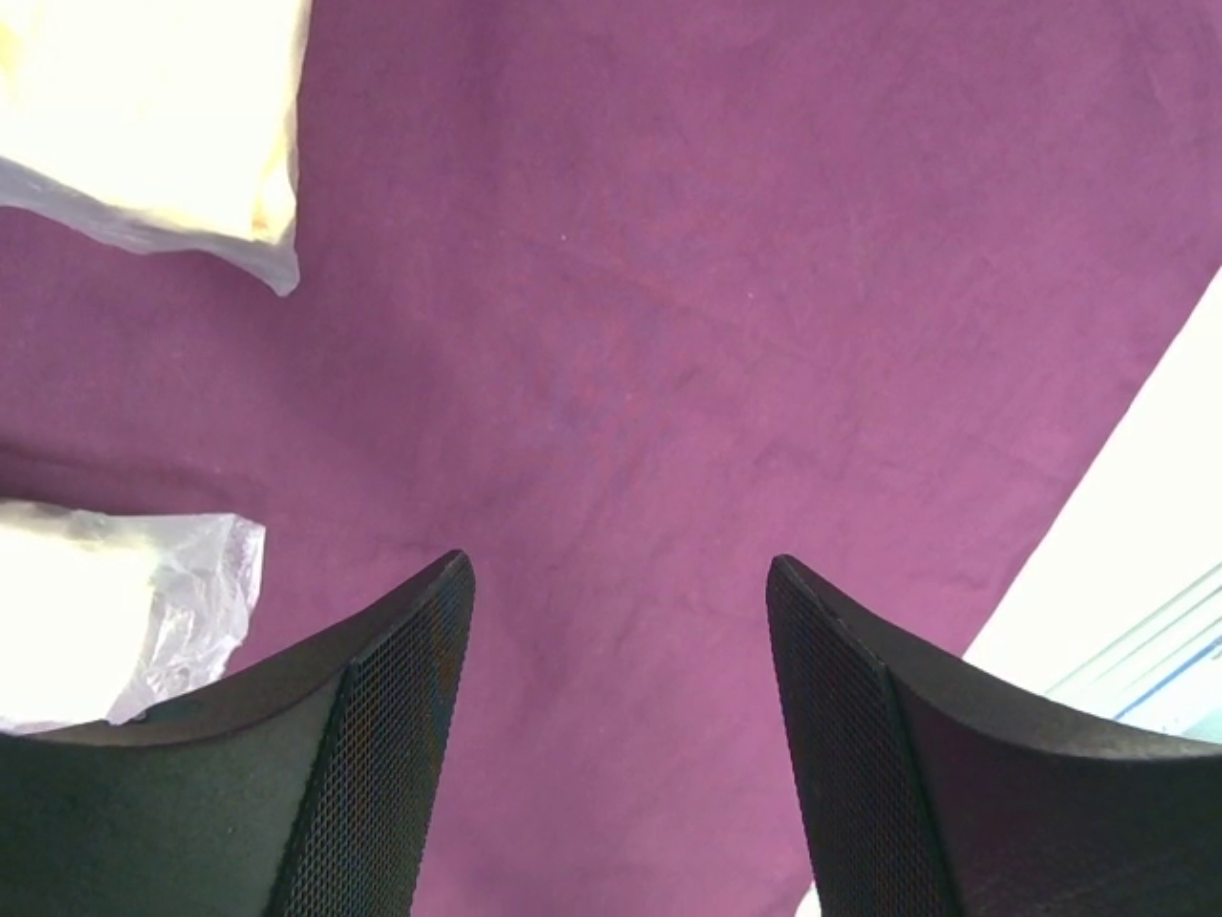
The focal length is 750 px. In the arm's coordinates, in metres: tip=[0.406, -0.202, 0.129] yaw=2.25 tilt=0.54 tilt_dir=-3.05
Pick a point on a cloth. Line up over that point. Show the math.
Cloth: pixel (684, 291)
Where the gripper would land: (513, 393)
Error right in the picture ≈ 0.059 m
Error up in the picture ≈ 0.031 m
Picture right, in the arm's axes = (cos(yaw), sin(yaw)) = (cos(2.25), sin(2.25)) = (-0.628, 0.778)
Picture up, in the arm's axes = (-sin(yaw), cos(yaw)) = (-0.778, -0.628)
Move = error right * picture right + error up * picture up = 0.059 * (-0.628, 0.778) + 0.031 * (-0.778, -0.628) = (-0.061, 0.026) m
Target = tip + move = (0.406, -0.202) + (-0.061, 0.026) = (0.345, -0.176) m
Length of the move = sqrt((-0.061)^2 + 0.026^2) = 0.066 m
Lined up to begin with (within 0.02 m)? 0.066 >= 0.02, so no
